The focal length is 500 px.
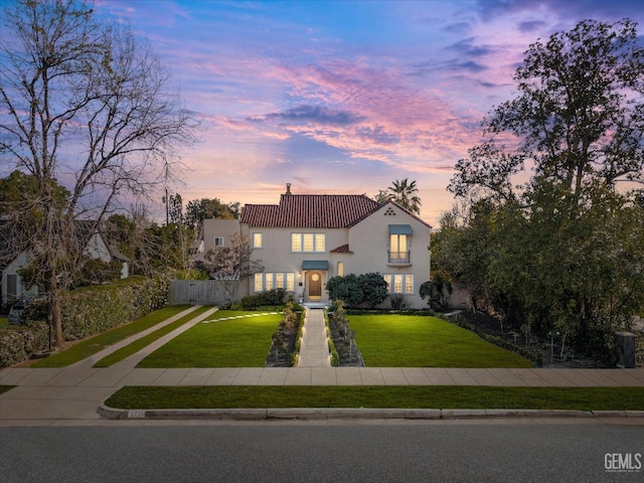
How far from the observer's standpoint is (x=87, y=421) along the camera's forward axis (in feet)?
36.0

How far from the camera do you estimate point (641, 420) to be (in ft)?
36.2

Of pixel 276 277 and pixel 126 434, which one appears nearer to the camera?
pixel 126 434

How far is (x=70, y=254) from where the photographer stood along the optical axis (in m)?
18.1

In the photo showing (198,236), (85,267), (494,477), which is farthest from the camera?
(198,236)

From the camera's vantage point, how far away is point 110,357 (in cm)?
1702

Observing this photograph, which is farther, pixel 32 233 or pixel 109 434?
pixel 32 233

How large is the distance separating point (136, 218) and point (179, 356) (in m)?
5.15

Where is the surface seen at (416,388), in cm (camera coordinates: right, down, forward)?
(242, 379, 1278)

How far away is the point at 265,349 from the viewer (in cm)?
1820

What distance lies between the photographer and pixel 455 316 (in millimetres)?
28844

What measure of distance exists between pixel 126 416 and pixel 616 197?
1705cm

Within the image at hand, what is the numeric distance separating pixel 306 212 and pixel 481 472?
2841 cm

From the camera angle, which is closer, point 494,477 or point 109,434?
point 494,477

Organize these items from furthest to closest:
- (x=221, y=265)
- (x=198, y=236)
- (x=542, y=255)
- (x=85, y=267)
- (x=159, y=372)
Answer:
(x=198, y=236) > (x=221, y=265) > (x=85, y=267) > (x=542, y=255) > (x=159, y=372)

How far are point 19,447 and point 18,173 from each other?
1316cm

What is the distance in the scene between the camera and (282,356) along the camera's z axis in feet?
56.6

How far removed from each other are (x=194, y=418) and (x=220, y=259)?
69.4 ft

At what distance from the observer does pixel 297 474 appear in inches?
297

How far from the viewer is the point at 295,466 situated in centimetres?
786

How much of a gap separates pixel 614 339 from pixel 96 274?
2240 centimetres

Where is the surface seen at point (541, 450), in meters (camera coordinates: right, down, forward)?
(3.77, 3.58, 8.53)

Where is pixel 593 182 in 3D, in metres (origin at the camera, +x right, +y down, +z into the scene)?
(10.20, -2.21, 18.69)
